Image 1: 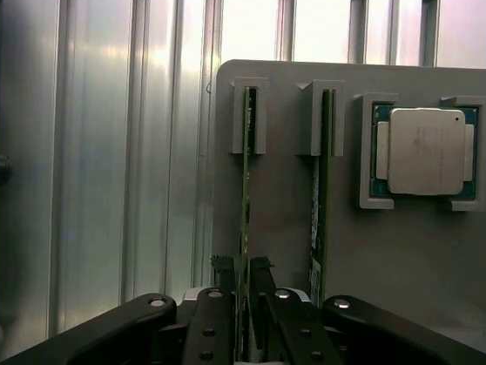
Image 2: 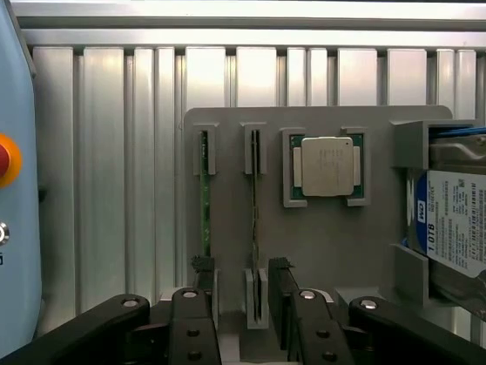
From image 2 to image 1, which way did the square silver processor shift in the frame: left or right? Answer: right
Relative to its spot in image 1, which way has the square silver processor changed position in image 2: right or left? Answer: left
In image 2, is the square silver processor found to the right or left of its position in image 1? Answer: left
